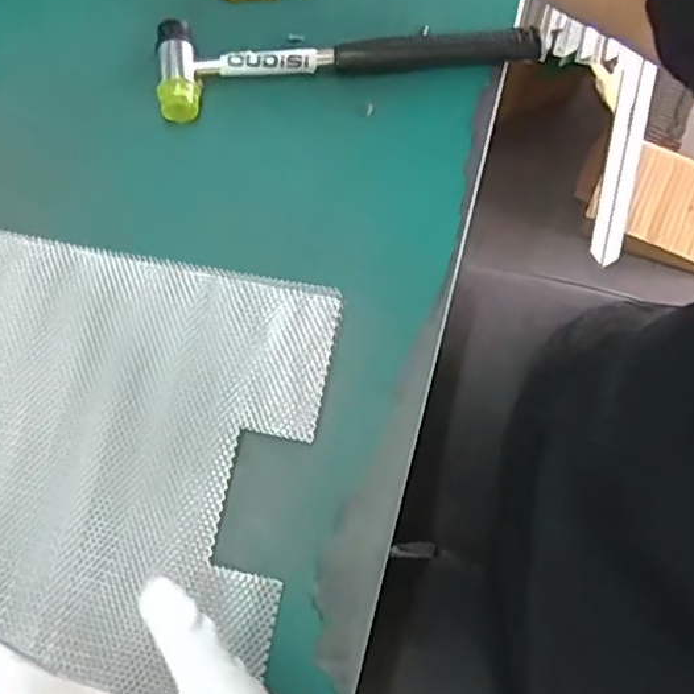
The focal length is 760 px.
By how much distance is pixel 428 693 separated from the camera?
1.878ft

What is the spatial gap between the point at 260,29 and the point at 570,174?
0.865m

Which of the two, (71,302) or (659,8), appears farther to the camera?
(71,302)

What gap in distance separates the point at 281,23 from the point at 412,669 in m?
0.490

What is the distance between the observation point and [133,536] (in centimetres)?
41.4

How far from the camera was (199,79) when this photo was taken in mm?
468

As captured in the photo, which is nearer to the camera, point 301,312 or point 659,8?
point 659,8

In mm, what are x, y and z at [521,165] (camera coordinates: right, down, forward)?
(284, -297, 1249)

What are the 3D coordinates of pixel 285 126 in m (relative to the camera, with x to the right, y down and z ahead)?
(-0.039, -0.139, 0.473)

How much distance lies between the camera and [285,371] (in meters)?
0.435

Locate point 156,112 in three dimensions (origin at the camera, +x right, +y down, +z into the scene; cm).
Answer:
(-12.3, -15.1, 47.9)

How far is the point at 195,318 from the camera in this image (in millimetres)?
446

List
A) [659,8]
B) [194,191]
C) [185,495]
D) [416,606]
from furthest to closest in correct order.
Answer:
[416,606]
[194,191]
[185,495]
[659,8]

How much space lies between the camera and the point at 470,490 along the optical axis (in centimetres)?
56.8

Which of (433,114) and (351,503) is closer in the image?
(351,503)

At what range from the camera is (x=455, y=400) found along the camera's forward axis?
0.563m

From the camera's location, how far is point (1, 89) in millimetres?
492

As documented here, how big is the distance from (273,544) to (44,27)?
36.8cm

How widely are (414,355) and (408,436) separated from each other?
0.048 meters

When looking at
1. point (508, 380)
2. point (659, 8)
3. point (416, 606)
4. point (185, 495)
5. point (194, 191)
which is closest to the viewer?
point (659, 8)

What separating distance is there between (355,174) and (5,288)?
0.225 m

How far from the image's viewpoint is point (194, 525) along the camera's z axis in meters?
0.417

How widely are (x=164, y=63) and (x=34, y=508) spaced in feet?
0.910
